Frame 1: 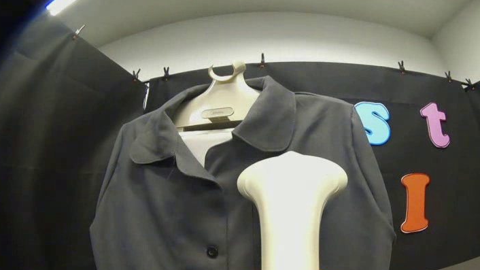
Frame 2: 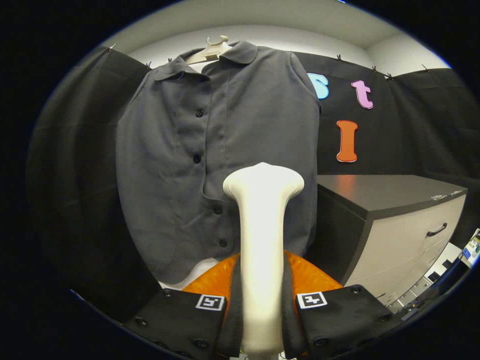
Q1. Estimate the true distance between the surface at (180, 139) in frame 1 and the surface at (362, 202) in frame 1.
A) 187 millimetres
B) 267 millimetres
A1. B

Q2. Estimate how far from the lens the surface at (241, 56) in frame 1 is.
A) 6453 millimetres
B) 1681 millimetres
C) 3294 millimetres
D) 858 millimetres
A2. B

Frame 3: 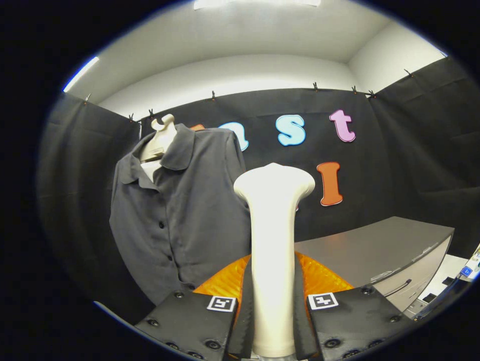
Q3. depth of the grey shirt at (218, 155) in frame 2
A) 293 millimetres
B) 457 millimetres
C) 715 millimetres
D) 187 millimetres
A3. A

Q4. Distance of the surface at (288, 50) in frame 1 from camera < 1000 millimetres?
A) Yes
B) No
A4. B

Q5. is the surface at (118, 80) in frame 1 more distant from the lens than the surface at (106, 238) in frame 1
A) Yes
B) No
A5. A

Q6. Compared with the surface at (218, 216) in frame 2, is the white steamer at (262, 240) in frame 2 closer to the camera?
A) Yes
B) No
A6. A

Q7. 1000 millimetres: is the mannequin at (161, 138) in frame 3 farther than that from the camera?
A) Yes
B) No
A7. B

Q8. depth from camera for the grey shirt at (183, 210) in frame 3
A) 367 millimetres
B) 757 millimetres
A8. A

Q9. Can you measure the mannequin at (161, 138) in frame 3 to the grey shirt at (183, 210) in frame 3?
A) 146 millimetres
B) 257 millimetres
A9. B

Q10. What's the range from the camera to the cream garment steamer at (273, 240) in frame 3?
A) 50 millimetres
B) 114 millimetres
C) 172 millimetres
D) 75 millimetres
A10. B

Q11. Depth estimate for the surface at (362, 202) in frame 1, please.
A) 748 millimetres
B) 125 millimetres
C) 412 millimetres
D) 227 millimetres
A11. D

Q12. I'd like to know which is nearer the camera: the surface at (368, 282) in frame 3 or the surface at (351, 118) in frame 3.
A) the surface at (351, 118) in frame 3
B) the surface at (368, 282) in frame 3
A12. B

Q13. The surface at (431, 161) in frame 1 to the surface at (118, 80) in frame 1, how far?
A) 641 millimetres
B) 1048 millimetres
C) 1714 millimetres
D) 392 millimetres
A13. C

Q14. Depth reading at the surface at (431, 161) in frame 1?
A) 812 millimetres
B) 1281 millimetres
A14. A

